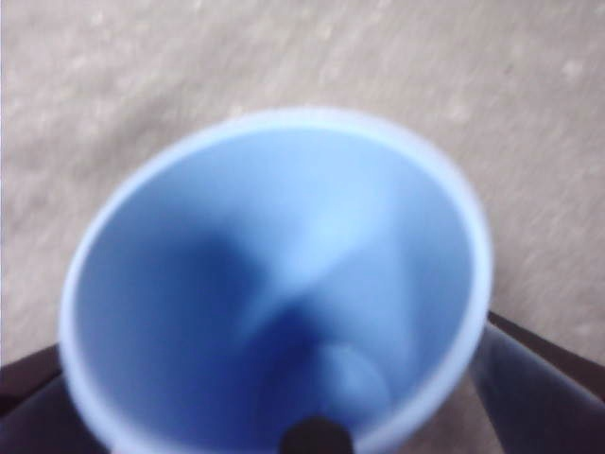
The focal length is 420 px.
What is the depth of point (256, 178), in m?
0.119
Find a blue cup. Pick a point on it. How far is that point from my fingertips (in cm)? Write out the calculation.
Where the fingertips would meet: pixel (309, 307), depth ≈ 13.4 cm
Blue cup: pixel (288, 270), depth ≈ 14.2 cm
Ahead = object depth − fingertip depth = 14.2 − 13.4 = 0.8 cm
Right of the fingertips ≈ -0.7 cm
Down from the fingertips ≈ -1.1 cm
Total distance = √(ahead² + right² + down²) = √(0.8² + (-0.7)² + (-1.1)²) = 1.5 cm
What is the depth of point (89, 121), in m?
0.314
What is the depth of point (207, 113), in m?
0.306
